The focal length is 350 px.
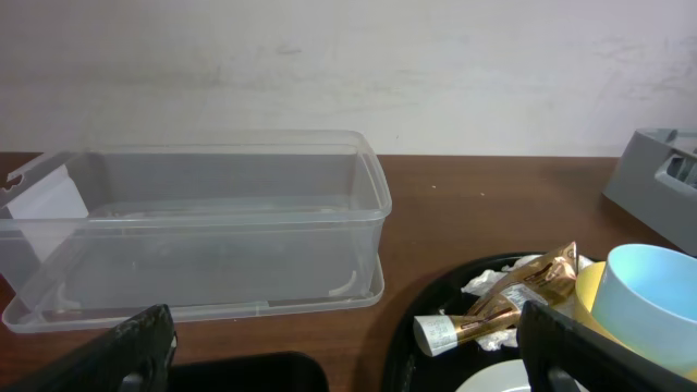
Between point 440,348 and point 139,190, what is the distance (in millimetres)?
392

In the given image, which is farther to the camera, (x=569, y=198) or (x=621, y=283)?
(x=569, y=198)

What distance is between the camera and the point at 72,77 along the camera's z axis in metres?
0.539

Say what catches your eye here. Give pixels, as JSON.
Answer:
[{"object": "clear tub", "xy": [218, 218]}]

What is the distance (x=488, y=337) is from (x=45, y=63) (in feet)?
2.273

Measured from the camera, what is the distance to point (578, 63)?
58.7cm

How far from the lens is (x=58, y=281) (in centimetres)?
28.4

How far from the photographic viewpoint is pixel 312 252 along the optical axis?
29.2cm

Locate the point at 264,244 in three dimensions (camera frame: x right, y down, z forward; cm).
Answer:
(-6.7, 3.7, 28.0)

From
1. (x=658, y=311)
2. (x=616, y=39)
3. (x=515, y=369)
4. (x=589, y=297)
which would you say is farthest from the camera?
(x=616, y=39)

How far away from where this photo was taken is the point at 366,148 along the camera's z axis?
38.2 centimetres

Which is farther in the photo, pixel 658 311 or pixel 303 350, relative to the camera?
pixel 303 350

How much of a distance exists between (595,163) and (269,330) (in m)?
0.664

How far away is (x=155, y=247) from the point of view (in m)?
0.271

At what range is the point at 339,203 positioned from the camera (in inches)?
18.43

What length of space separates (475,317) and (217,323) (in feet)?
0.697

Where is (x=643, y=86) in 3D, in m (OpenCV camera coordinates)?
(0.518, -0.195, 0.615)

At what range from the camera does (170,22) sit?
512 millimetres
